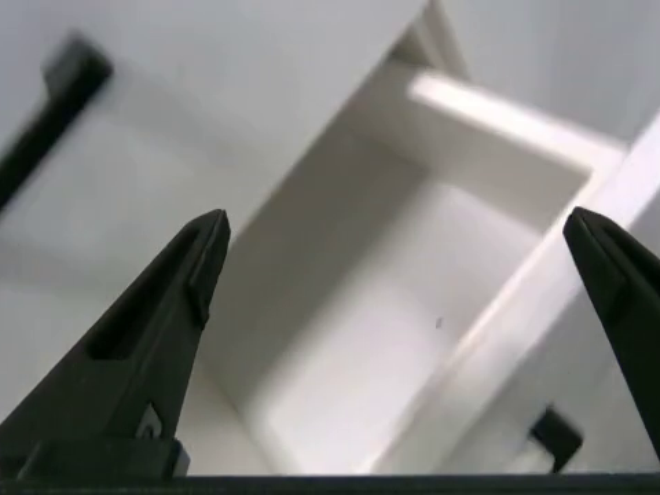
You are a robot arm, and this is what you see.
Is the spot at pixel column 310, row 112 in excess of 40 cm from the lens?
No.
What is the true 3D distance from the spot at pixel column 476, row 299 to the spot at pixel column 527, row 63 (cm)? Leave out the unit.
19.2
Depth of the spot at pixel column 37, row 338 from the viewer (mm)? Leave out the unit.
215
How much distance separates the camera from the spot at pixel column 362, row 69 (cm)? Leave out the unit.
24.9
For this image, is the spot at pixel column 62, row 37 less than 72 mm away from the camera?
No.
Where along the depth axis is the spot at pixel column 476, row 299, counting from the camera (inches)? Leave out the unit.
14.9
